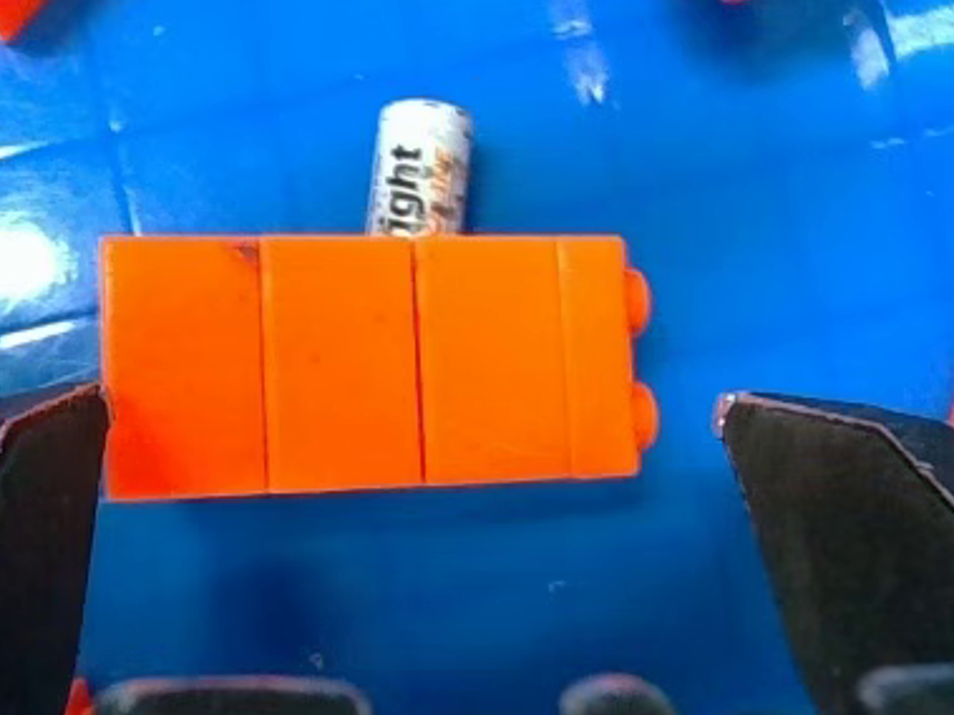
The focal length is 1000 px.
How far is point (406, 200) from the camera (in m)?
0.131
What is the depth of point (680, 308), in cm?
14.3
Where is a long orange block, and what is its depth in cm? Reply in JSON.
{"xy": [368, 361], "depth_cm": 11.5}
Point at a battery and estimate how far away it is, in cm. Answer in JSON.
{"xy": [419, 167], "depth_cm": 13.1}
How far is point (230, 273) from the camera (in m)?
0.116
